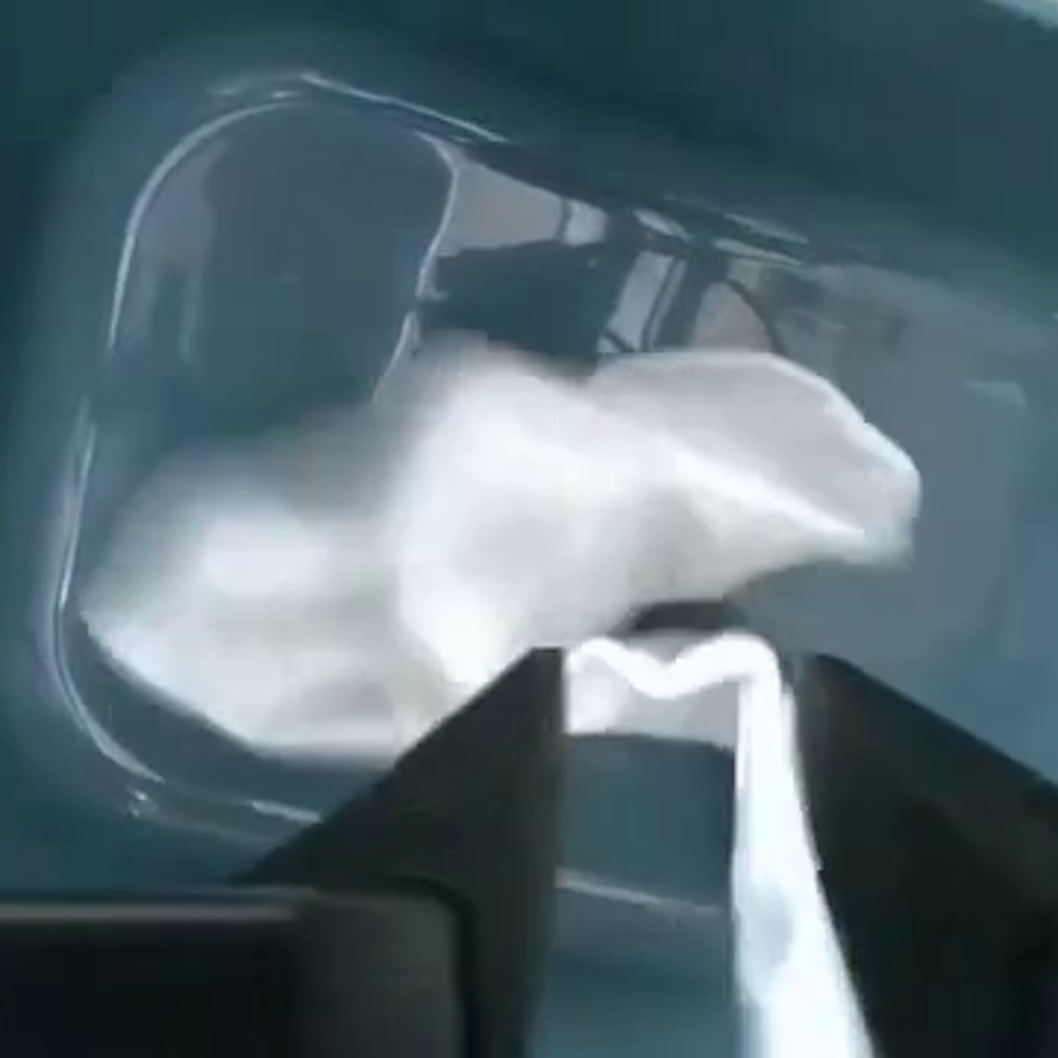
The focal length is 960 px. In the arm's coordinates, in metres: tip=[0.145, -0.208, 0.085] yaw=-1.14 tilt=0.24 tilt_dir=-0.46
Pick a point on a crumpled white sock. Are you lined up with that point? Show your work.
Crumpled white sock: at (495, 530)
Where the gripper would land: (575, 570)
Error right in the picture ≈ -0.014 m
Error up in the picture ≈ 0.008 m
Picture right, in the arm's axes = (cos(yaw), sin(yaw)) = (cos(-1.14), sin(-1.14)) = (0.418, -0.909)
Picture up, in the arm's axes = (-sin(yaw), cos(yaw)) = (0.909, 0.418)
Move = error right * picture right + error up * picture up = -0.014 * (0.418, -0.909) + 0.008 * (0.909, 0.418) = (0.001, 0.016) m
Goal = tip + move = (0.145, -0.208) + (0.001, 0.016) = (0.146, -0.192) m
Distance to move = sqrt(0.001^2 + 0.016^2) = 0.016 m
Lined up (within 0.02 m)? 0.016 < 0.02, so yes
